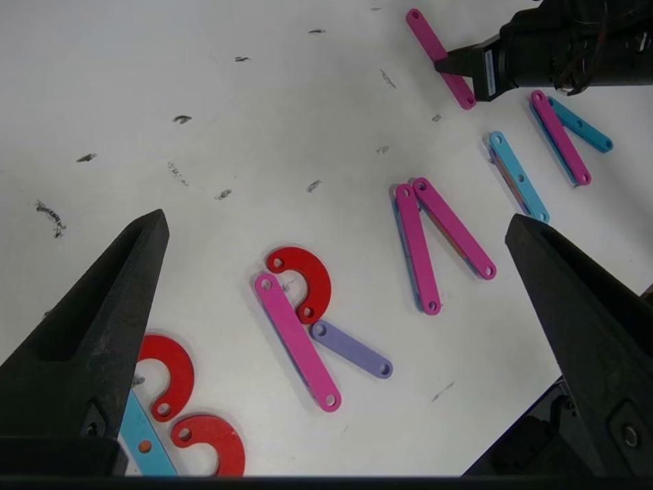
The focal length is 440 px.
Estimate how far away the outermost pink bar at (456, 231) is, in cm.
46.1
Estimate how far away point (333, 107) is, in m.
0.44
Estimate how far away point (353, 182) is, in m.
0.43
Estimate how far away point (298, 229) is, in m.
0.40
